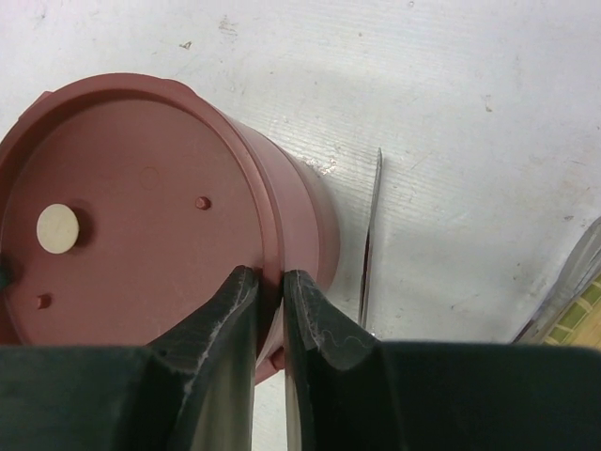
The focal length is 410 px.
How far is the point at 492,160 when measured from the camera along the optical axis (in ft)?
0.91

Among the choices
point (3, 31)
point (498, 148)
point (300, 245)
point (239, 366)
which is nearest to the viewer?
point (239, 366)

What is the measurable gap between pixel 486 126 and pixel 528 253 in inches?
3.47

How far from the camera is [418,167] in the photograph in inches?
11.41

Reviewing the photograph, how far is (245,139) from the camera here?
0.461 ft

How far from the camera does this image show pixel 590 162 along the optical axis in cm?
26.5

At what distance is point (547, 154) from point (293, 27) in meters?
0.20

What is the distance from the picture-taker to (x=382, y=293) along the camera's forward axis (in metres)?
0.30

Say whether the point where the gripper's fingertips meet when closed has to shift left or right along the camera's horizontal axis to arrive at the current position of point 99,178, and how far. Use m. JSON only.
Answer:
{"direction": "left", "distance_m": 0.073}

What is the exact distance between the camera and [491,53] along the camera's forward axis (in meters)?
0.28

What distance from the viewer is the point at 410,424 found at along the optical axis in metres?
0.03

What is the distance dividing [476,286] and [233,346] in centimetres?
24.1

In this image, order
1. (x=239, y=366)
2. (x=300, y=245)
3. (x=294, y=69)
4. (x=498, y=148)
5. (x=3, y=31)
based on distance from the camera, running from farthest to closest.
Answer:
(x=3, y=31), (x=294, y=69), (x=498, y=148), (x=300, y=245), (x=239, y=366)

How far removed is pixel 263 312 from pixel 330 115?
0.675ft

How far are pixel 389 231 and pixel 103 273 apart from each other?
0.640 feet

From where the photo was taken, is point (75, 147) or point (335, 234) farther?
point (335, 234)

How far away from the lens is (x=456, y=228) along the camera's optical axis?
0.28 m

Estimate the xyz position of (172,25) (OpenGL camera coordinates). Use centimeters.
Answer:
(-10.8, 16.9, -33.7)

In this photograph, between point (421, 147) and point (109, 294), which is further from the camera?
point (421, 147)

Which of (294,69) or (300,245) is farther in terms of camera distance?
(294,69)

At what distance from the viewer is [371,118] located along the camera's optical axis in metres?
0.30

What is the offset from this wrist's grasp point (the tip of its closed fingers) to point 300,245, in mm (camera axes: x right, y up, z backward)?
(11, 10, -11)

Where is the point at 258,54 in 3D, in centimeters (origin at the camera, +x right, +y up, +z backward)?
(-3.3, 13.4, -31.8)

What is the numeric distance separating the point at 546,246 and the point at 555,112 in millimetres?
87

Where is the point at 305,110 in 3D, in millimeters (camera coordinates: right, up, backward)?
(4, 87, -309)

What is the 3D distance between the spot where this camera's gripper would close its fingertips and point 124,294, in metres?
0.06

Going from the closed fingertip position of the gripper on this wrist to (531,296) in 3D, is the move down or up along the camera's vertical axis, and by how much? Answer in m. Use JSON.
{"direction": "down", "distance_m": 0.028}
